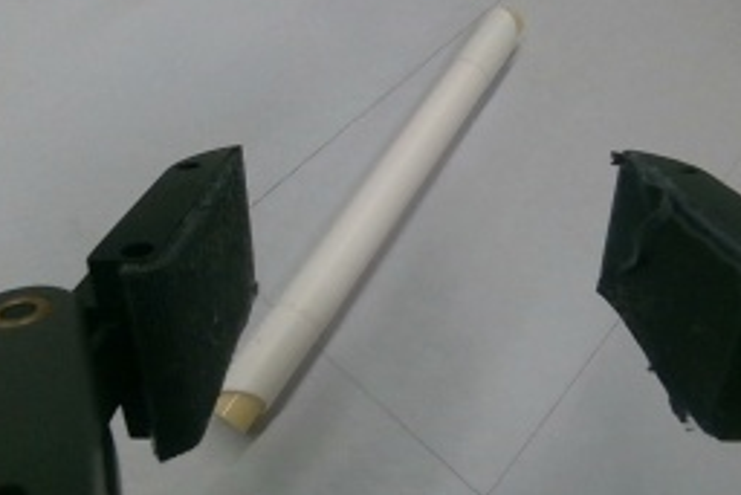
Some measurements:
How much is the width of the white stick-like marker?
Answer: about 1.2 cm
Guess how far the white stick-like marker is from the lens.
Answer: about 16.5 cm
